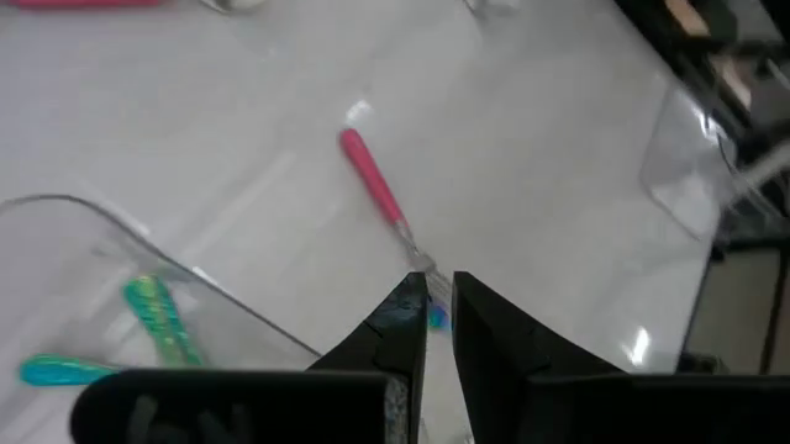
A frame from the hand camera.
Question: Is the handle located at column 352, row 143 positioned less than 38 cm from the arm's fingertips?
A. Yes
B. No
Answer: A

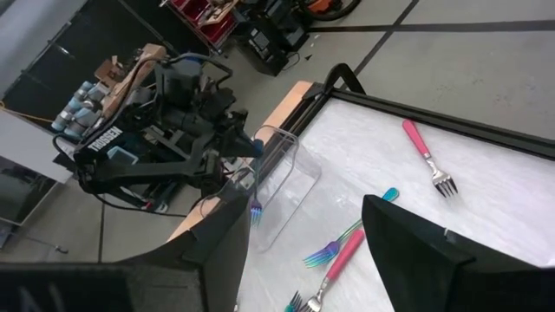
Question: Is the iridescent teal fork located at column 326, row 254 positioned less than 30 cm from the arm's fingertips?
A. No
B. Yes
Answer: A

